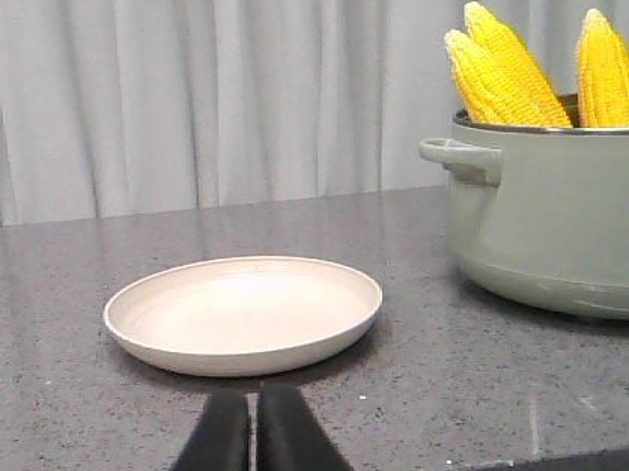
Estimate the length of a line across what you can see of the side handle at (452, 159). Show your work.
Physical size: about 5.7 cm
Endpoints: (419, 152), (500, 170)
Size in the image = sqrt((500 - 419)^2 + (170 - 152)^2) = 83 px
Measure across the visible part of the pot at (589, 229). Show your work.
Physical size: about 12.2 cm
Endpoints: (583, 129), (596, 316)
Size in the image = sqrt((596 - 583)^2 + (316 - 129)^2) = 187 px
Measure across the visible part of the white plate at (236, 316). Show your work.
Physical size: about 18.5 cm
Endpoints: (103, 316), (375, 316)
Size in the image = 375 - 103 = 272 px
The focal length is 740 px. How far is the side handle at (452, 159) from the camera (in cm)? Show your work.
Distance = focal length * physical size / size in the image = 740 * 5.7 / 83 = 50.8 cm
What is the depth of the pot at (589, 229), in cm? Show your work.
Distance = focal length * physical size / size in the image = 740 * 12.2 / 187 = 48.3 cm
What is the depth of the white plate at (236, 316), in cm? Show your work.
Distance = focal length * physical size / size in the image = 740 * 18.5 / 272 = 50.3 cm
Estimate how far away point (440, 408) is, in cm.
41.8
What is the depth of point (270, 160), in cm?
97.3
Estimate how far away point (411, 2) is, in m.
0.92
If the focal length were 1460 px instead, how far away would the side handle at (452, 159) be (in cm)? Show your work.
Distance = focal length * physical size / size in the image = 1460 * 5.7 / 83 = 100.3 cm
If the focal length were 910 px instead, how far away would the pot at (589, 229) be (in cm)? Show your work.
Distance = focal length * physical size / size in the image = 910 * 12.2 / 187 = 59.4 cm
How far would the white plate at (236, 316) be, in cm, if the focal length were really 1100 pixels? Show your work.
Distance = focal length * physical size / size in the image = 1100 * 18.5 / 272 = 74.8 cm
